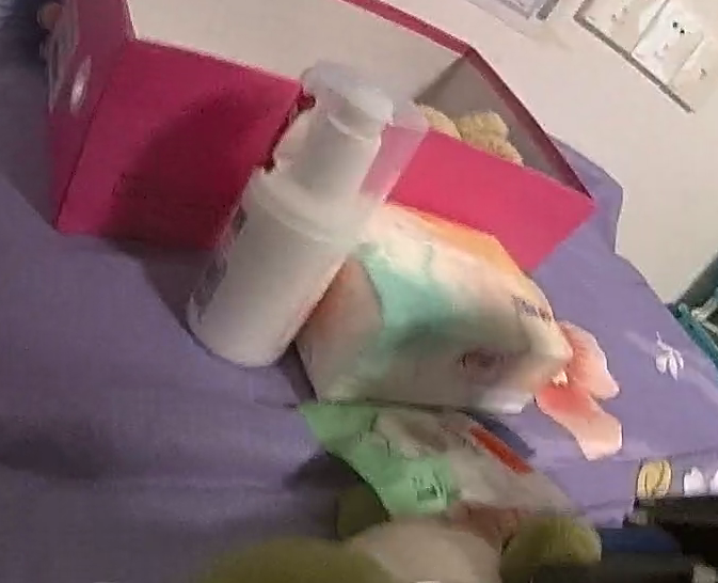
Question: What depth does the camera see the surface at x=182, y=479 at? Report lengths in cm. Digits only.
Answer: 20

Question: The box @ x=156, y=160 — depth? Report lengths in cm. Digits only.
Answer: 25

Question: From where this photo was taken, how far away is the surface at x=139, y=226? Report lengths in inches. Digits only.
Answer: 11

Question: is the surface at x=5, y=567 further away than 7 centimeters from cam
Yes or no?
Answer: yes

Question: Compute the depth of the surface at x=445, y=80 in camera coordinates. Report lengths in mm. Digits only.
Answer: 491

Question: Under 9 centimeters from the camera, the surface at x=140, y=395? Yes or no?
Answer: no

